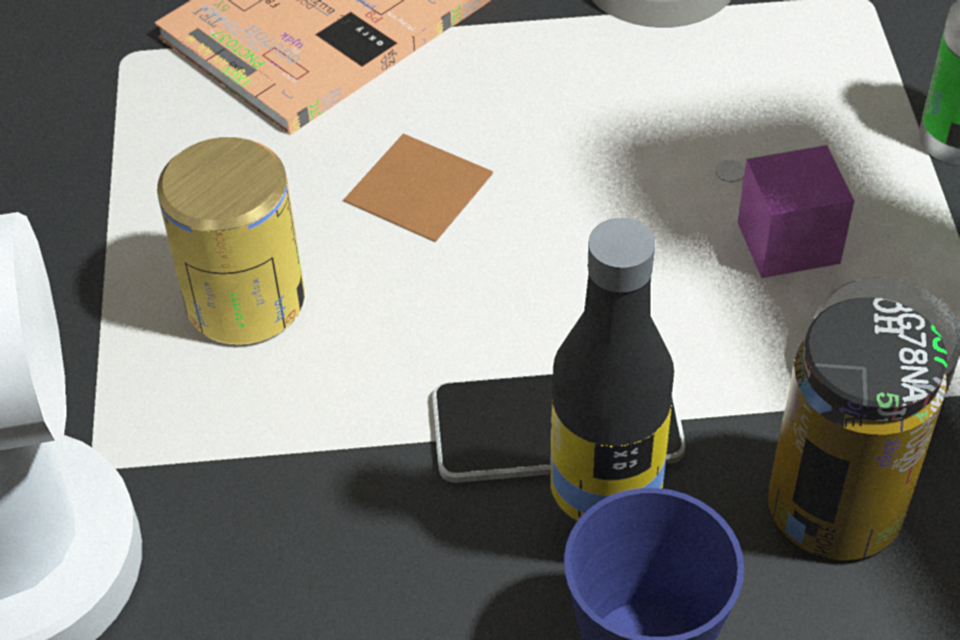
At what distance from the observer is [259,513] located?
93.2 cm

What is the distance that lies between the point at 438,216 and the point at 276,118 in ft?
0.474

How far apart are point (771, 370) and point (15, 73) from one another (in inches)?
22.43

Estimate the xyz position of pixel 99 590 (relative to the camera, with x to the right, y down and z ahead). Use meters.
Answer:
(-0.198, 0.141, 0.865)

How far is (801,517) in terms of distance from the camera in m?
0.884

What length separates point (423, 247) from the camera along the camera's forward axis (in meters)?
1.056

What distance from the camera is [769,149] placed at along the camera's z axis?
3.622 ft

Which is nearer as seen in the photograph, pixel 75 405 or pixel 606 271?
pixel 606 271

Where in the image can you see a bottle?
[610,382]

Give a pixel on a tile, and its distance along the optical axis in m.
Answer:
(418, 187), 1.086 m

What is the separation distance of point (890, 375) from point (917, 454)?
0.184 ft

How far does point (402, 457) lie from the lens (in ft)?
3.129

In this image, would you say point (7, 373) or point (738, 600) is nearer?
point (7, 373)

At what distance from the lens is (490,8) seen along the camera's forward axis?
120.2 cm

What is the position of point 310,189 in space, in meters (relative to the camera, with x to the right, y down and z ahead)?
(-0.111, -0.086, 1.090)

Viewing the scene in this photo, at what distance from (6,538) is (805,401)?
0.402 meters

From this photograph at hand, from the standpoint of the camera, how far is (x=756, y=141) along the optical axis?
110.9cm

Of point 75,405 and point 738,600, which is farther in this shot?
point 75,405

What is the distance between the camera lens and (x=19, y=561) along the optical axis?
2.768 ft
